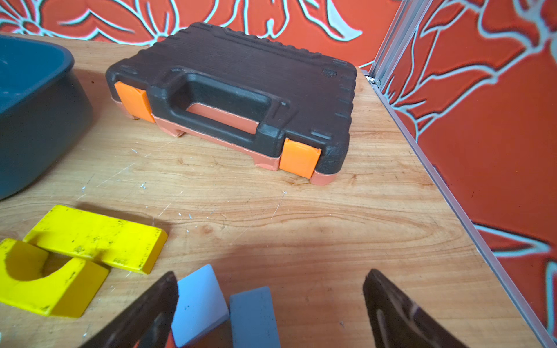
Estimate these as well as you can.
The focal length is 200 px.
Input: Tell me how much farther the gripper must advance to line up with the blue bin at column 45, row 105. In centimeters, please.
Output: Measured along the approach axis, the fingertips are short of the blue bin at column 45, row 105 by 10.4 centimeters.
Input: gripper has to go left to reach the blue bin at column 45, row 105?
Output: yes
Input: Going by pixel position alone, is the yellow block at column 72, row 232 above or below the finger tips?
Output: In the picture, the yellow block at column 72, row 232 is above the finger tips.
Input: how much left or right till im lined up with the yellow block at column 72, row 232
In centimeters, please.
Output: I need to move sideways to line up with the yellow block at column 72, row 232, and the move is 15.4 centimeters to the left.
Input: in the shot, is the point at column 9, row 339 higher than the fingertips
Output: No.
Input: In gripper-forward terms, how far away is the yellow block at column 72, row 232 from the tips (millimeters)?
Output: The gripper's remaining advance to be level with the yellow block at column 72, row 232 is 49 millimeters.
